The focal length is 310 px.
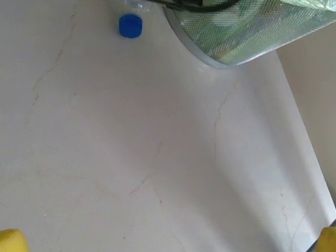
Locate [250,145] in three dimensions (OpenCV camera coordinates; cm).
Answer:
(14.2, 3.3, 53.2)

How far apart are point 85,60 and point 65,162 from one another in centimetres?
12.7

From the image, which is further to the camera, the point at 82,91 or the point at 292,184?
the point at 292,184

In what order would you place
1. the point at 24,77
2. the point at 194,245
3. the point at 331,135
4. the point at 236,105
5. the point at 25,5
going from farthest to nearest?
1. the point at 331,135
2. the point at 236,105
3. the point at 194,245
4. the point at 25,5
5. the point at 24,77

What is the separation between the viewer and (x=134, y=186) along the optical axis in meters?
0.36

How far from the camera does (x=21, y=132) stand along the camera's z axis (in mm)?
302

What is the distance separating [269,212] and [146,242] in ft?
0.83

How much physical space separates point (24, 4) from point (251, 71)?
0.42m

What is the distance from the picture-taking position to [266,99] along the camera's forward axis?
1.991 feet

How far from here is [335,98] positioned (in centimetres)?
70.1

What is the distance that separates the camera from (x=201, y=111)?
18.77 inches

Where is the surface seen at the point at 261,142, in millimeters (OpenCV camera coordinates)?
(168, 29, 556)

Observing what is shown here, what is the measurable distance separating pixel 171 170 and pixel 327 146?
492mm

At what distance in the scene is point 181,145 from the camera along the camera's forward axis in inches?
16.95

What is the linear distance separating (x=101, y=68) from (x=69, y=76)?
0.05m

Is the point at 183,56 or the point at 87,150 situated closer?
the point at 87,150

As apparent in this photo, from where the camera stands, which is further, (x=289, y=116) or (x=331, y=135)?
(x=331, y=135)

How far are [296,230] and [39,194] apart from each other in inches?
17.75

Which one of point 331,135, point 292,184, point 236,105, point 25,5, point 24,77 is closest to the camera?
point 24,77

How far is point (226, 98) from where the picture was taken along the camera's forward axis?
52.6 cm

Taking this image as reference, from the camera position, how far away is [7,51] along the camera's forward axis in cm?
31.5

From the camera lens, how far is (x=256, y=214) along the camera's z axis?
19.31 inches

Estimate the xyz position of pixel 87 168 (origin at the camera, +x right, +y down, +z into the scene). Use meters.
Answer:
(-0.087, 0.046, 0.334)
